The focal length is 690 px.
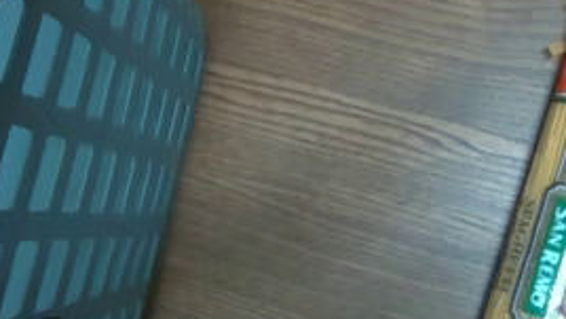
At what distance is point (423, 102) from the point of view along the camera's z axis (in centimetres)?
41.7

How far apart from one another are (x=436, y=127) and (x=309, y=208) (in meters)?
0.091

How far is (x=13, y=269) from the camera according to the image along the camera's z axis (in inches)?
10.04

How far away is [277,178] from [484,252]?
133 mm

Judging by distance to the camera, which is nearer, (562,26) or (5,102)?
(5,102)

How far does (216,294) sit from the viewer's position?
17.02 inches

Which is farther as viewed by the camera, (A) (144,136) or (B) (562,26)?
(B) (562,26)

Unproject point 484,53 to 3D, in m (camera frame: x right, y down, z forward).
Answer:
(0.125, -0.066, 0.412)

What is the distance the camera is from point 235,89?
0.444m

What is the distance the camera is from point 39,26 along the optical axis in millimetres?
230

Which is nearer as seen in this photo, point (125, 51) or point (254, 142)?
point (125, 51)

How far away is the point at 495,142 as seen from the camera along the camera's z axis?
40.5 cm

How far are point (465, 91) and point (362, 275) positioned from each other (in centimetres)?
12.8

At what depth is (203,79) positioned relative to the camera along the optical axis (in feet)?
1.471

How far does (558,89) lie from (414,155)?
3.76 inches

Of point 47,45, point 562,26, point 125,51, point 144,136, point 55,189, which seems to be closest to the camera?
point 47,45

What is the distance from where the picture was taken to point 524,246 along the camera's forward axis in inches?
14.63

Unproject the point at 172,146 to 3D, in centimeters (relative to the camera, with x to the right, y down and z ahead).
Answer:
(-5.8, -0.8, 39.9)

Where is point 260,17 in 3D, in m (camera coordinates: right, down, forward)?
(-0.013, -0.090, 0.446)

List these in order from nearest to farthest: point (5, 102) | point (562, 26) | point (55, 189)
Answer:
point (5, 102), point (55, 189), point (562, 26)

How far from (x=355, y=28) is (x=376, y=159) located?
0.084 meters

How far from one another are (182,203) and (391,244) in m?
0.130

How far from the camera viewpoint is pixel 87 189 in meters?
0.298
